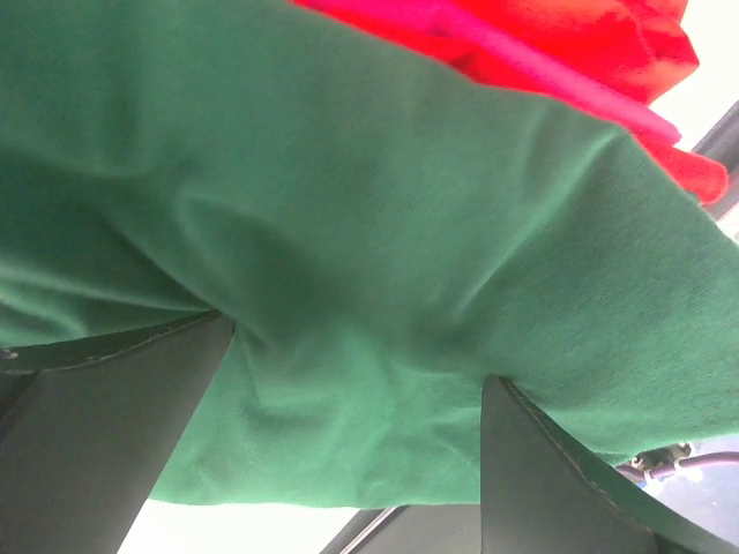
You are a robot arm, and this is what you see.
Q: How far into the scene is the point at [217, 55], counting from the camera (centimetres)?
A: 9.6 centimetres
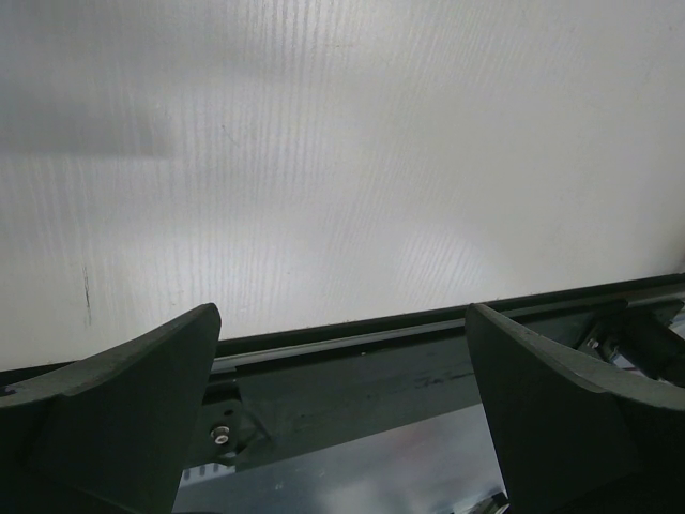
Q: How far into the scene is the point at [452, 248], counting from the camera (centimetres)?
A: 30.3 centimetres
